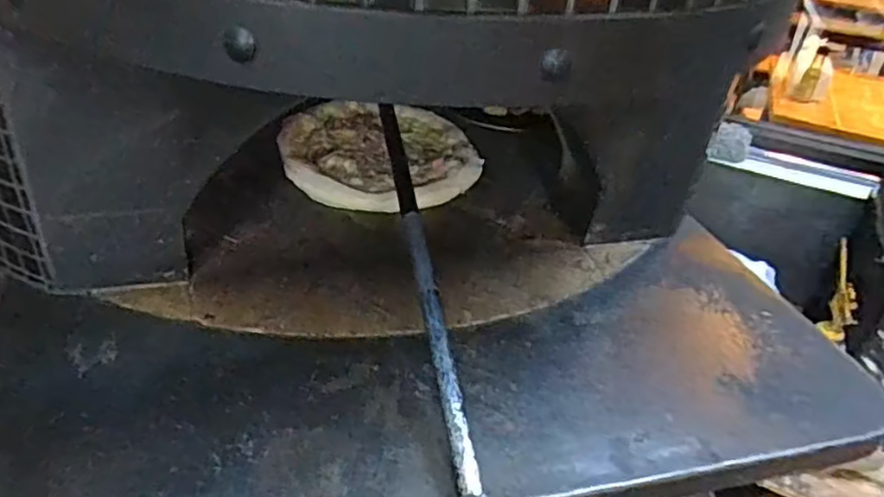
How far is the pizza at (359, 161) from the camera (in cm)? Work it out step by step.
Opposite edges: (277, 144), (484, 161)
Physical span ~ 29.4 cm
Apparent span = sqrt((484 - 277)**2 + (161 - 144)**2) = 208 px
Focal length ~ 640 px
Distance from the camera = focal length * physical span / apparent span = 640 * 29.4 / 208 = 90.5 cm
